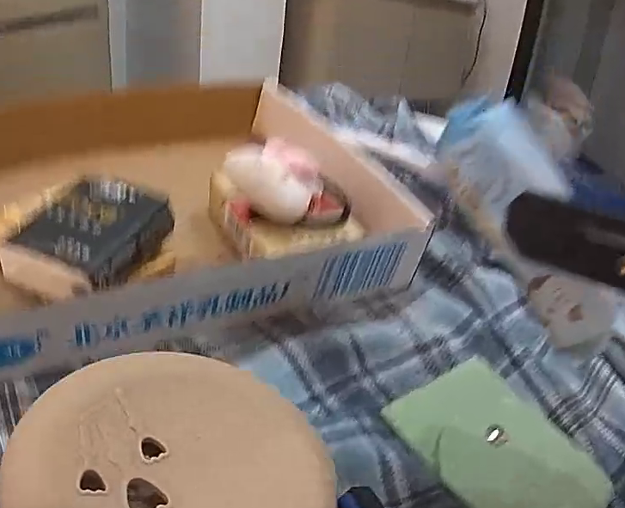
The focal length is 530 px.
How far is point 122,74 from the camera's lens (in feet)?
4.98

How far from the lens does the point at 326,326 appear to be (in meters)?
0.24

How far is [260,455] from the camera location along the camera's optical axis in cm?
11.4

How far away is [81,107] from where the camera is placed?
308mm

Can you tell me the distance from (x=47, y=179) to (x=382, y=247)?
199 mm

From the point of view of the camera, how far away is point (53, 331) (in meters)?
0.17

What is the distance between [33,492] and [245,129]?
1.066 feet

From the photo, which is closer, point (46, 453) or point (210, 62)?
point (46, 453)

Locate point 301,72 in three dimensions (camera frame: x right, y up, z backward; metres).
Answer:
(-0.009, 0.521, -1.466)

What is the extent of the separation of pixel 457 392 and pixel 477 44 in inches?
74.09

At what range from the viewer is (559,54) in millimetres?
2839

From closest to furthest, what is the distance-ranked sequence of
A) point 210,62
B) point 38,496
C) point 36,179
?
1. point 38,496
2. point 36,179
3. point 210,62

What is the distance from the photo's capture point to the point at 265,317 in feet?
0.76

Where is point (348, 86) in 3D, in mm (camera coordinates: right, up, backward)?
(128, 500, -1536)

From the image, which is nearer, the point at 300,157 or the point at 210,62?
the point at 300,157

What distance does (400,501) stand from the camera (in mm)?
171
